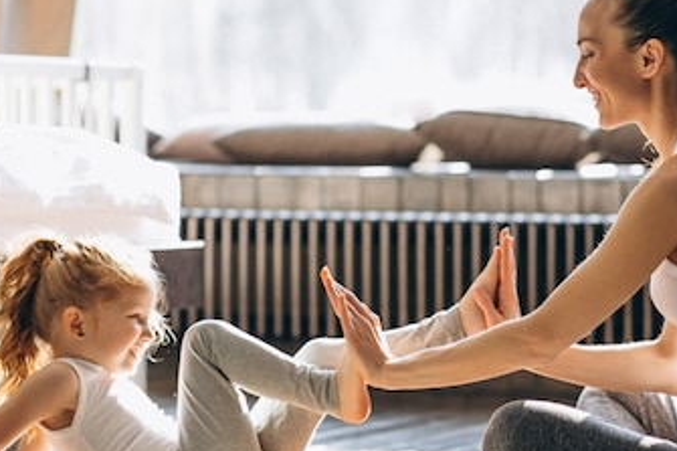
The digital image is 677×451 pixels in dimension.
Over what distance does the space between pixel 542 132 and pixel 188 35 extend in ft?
4.63

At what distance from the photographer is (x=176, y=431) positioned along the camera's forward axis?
2.77 m

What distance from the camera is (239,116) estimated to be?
549 centimetres

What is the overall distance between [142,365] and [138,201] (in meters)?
0.68

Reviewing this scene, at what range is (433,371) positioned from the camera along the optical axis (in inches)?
91.3

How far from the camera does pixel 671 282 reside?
7.79ft

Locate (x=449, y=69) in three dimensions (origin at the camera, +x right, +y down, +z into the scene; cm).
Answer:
(33, -46, 558)

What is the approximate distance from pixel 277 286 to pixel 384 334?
8.33ft

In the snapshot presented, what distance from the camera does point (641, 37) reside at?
7.83 ft

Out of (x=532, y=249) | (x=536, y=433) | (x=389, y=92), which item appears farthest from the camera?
(x=389, y=92)

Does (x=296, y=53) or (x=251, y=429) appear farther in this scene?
(x=296, y=53)

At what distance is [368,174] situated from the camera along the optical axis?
5102mm

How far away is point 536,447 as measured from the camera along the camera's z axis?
2374mm

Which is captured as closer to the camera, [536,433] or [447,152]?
[536,433]

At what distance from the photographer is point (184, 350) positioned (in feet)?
8.84

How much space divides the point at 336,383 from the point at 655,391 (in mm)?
453

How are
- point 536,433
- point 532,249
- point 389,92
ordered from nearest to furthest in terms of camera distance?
point 536,433, point 532,249, point 389,92

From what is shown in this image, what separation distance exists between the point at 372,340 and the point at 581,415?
28 centimetres

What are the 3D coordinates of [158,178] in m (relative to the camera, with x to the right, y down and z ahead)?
(-0.36, -0.09, 3.77)

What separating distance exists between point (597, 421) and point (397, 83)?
3323 mm

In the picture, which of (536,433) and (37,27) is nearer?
(536,433)

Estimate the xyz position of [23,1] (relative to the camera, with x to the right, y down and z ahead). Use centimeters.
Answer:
(-93, -66, 557)

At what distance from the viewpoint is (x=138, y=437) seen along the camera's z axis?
2.72m
